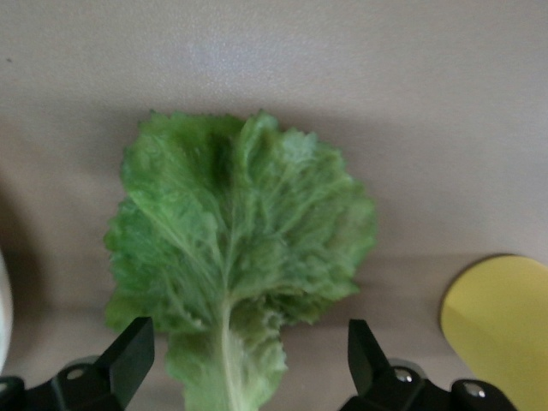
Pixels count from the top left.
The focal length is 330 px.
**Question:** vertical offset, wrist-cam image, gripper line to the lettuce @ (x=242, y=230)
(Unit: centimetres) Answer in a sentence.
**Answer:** In the tool frame, the up-or-down offset from the tool line to the lettuce @ (x=242, y=230) is 5.1 centimetres up.

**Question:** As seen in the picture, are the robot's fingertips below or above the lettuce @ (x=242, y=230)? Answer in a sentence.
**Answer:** In the picture, the robot's fingertips are below the lettuce @ (x=242, y=230).

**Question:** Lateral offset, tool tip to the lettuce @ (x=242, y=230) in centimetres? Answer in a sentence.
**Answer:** Measured left/right from the fingertips, the lettuce @ (x=242, y=230) sits 0.4 centimetres to the left.

